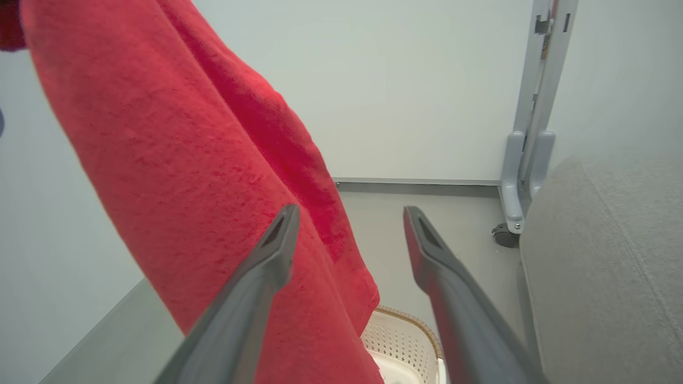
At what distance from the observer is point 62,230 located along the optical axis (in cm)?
55.8

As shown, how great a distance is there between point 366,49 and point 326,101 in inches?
7.46

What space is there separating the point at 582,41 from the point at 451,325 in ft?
2.488

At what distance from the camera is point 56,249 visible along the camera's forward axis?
550mm

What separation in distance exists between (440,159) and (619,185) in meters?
0.483

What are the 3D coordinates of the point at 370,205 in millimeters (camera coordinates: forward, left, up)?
(926, -103, -53)

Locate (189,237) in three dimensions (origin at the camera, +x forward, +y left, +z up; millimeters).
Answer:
(110, 64, -20)

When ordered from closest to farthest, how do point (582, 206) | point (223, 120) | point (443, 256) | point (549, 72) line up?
point (443, 256) → point (223, 120) → point (582, 206) → point (549, 72)

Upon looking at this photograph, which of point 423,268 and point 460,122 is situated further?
point 460,122

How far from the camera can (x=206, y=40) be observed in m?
0.124

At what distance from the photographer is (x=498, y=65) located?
2.004 ft

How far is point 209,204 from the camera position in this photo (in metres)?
0.112

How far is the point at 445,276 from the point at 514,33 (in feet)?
2.335

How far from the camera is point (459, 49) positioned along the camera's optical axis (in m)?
0.617

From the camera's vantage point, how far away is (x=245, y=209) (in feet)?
0.391

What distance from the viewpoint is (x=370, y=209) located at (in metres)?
0.906

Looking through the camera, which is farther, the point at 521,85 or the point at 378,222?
the point at 378,222

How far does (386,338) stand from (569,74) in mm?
695

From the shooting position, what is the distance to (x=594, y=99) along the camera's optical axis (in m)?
0.582

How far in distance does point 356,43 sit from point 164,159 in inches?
27.33

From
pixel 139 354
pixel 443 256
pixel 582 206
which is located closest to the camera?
pixel 443 256

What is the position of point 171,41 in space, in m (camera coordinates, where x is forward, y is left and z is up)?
(0.109, 0.072, 0.063)

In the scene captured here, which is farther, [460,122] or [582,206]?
[460,122]
